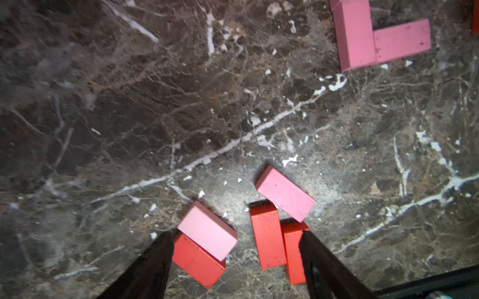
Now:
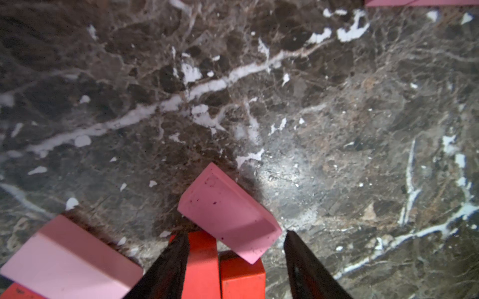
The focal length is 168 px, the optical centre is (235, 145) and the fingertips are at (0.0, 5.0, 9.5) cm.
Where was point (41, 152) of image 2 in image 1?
[189, 168]
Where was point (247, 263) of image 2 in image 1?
[297, 222]
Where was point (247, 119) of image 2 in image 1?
[286, 139]
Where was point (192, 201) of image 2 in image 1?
[264, 184]
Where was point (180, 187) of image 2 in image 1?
[253, 181]
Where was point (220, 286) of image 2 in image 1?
[283, 237]
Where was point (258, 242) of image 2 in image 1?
[302, 208]
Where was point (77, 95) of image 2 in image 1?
[205, 139]
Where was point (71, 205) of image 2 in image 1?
[201, 195]
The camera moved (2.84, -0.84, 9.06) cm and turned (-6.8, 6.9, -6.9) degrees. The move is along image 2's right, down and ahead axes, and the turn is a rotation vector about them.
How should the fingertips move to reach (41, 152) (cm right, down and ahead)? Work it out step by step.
Same point in image 1: (189, 168)
Lens distortion: small
With the camera's turn undone = (189, 168) rotated by (6.8, -6.9, 6.9) degrees = (166, 141)
Parallax in x = 166 − 41 = 125 px
Pixels from centre = 166 − 235 = -69 px
Depth = (focal length × move right − pixels from centre × move ahead) ÷ parallax = (168 × 2.84 − (-69) × 9.06) ÷ 125 = (477.12 − (-625.14)) ÷ 125 = 1102.26 ÷ 125 = 8.8 cm
Right of the camera = (x − centre x) × depth ÷ focal length = (41 − 235) × 8.8 ÷ 168 = -10.2 cm
Down from the camera = (y − centre y) × depth ÷ focal length = (152 − 145) × 8.8 ÷ 168 = 0.4 cm
From the fingertips = (right, down, depth) − fingertips = (-10.2, 0.4, 8.8) − (0.0, 5.0, 9.5) = (-10.2, -4.6, -0.7) cm
Between the fingers? no
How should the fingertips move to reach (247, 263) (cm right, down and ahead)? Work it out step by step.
Same point in image 1: (297, 222)
Lens distortion: small
With the camera's turn undone = (297, 222) rotated by (6.8, -6.9, 6.9) degrees = (265, 202)
Parallax in y = 202 − 263 = -61 px
Pixels from centre = 202 − 145 = 57 px
Depth = (focal length × move down − pixels from centre × move ahead) ÷ parallax = (168 × (-0.84) − 57 × 9.06) ÷ (-61) = (-141.12 − 516.42) ÷ (-61) = -657.54 ÷ (-61) = 10.8 cm
Right of the camera ≈ 0.8 cm
Down from the camera ≈ 7.2 cm
From the fingertips = (right, down, depth) − fingertips = (0.8, 7.2, 10.8) − (0.0, 5.0, 9.5) = (0.8, 2.2, 1.3) cm
Between the fingers? no
